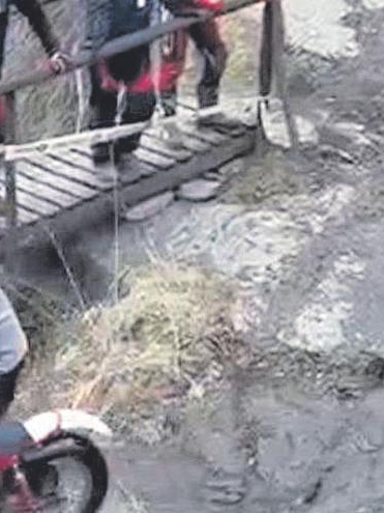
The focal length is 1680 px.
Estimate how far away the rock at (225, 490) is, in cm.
718.0
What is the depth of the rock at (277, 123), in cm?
957.0
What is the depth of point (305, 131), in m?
9.555
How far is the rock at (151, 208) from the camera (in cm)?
898.4
